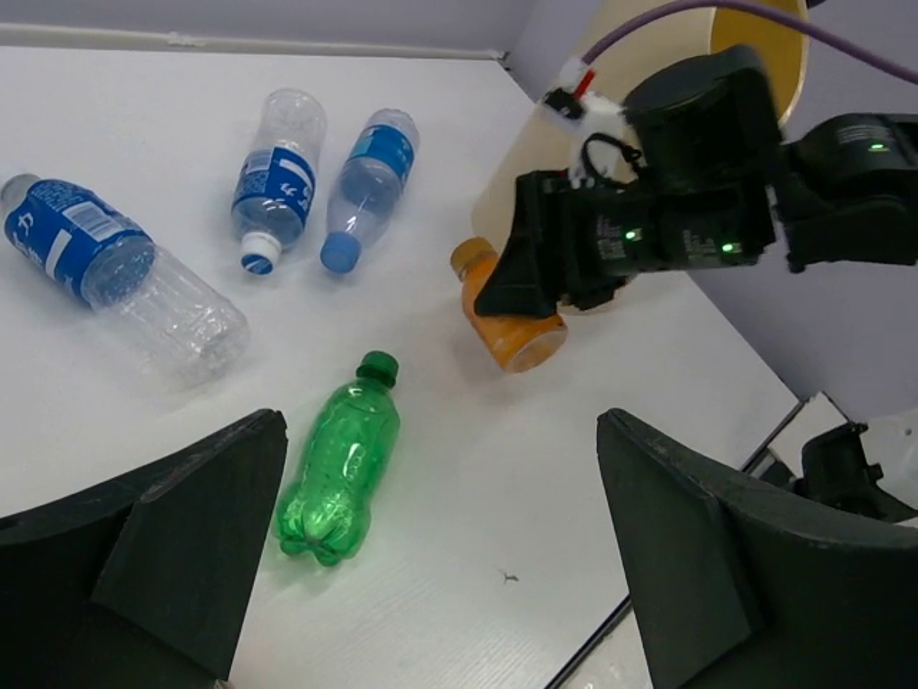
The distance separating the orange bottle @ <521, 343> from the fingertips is 0.287 m.
